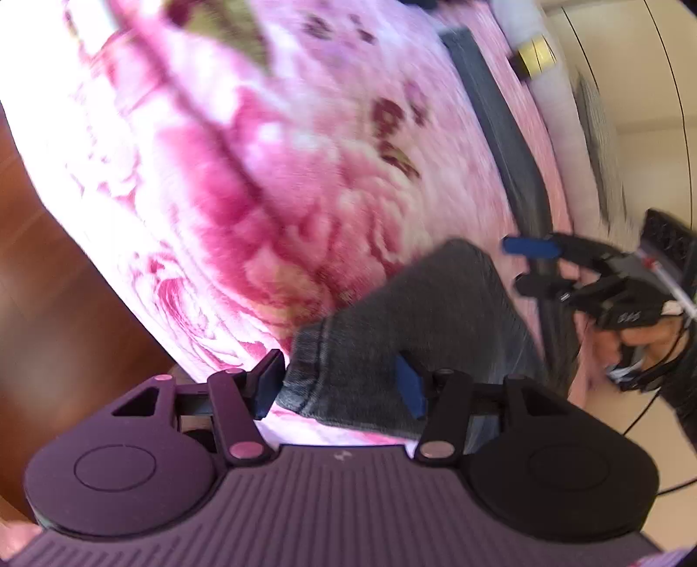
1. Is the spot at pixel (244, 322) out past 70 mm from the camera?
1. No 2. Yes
2
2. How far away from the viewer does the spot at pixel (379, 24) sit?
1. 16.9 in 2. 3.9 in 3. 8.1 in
3
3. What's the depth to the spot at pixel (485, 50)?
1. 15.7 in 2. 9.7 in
1
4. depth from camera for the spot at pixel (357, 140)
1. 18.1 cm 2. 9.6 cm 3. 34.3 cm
1
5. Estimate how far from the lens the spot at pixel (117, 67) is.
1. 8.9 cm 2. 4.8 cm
1
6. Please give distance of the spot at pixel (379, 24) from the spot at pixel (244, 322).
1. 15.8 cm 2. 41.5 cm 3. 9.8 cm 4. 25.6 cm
4
